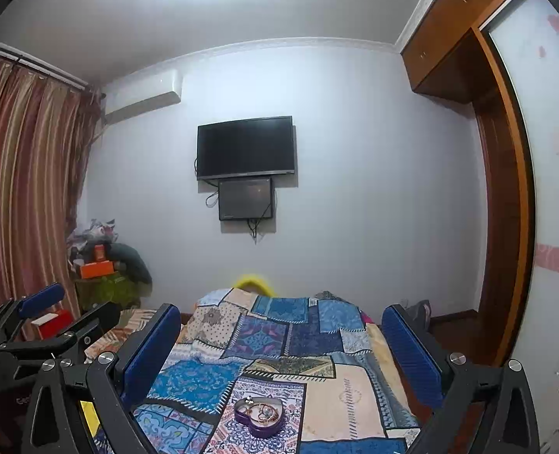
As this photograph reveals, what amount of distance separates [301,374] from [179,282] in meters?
1.586

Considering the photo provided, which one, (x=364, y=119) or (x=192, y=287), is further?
(x=192, y=287)

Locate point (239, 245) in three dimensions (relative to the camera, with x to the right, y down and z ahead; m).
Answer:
(-0.301, 0.135, 1.798)

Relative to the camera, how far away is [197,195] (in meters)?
1.811

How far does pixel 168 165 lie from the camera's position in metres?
1.823

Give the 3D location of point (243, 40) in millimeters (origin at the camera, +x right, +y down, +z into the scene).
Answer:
(-325, -1713, 1684)

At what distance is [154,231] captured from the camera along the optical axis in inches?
72.92

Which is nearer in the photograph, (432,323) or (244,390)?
(244,390)

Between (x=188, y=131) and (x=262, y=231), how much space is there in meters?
1.043

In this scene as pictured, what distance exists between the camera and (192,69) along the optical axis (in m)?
1.767

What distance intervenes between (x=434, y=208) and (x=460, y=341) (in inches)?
44.41

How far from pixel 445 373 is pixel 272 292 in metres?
1.787

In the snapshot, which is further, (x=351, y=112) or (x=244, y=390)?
(x=351, y=112)

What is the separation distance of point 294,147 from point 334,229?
2.209ft

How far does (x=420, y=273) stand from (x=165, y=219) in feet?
7.095

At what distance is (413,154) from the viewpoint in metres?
1.660

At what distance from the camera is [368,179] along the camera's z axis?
1.702 metres

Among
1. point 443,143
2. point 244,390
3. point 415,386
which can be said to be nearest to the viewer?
point 415,386

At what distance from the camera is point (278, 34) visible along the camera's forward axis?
1633 mm

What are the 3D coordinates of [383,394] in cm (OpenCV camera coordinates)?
(25.4, 40.0, 43.3)

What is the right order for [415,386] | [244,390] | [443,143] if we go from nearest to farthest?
[415,386] < [244,390] < [443,143]

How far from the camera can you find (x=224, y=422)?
1.189ft

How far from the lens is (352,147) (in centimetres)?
170.1
